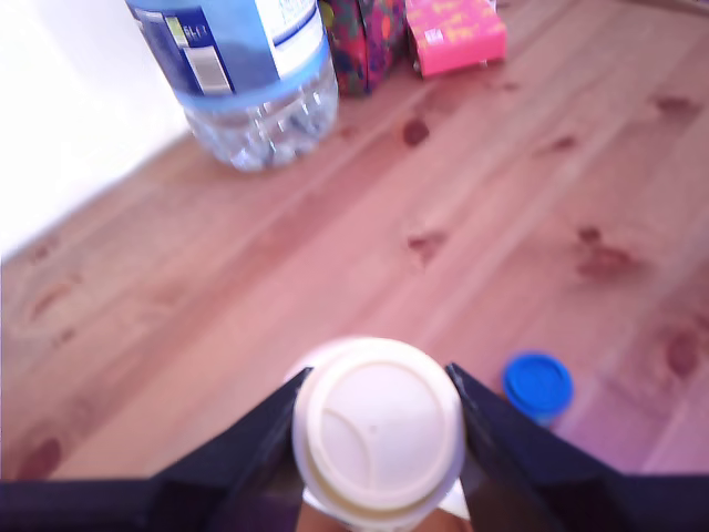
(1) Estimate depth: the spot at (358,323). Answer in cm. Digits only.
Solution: 36.7
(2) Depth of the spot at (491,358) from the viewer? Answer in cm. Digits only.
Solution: 33.2
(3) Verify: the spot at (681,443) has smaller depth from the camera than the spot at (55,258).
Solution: yes
